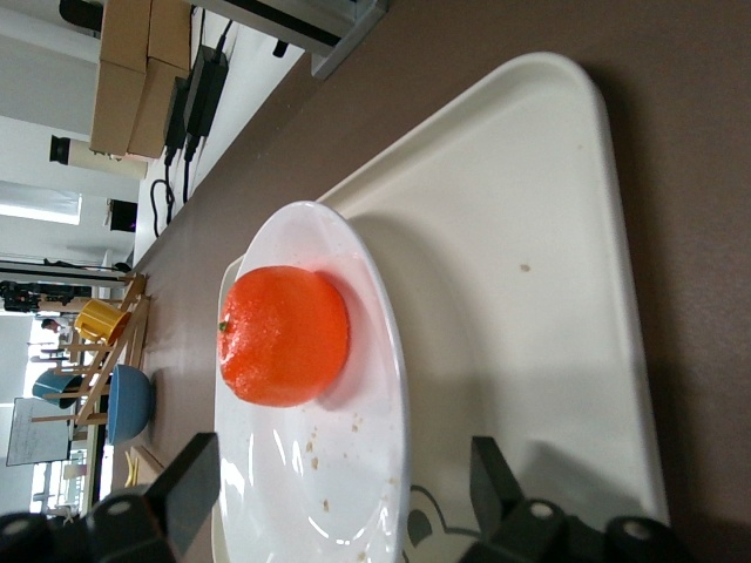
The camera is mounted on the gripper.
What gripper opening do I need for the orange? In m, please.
0.065 m.
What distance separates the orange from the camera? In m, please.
0.215 m.
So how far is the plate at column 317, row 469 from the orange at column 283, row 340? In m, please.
0.100 m.
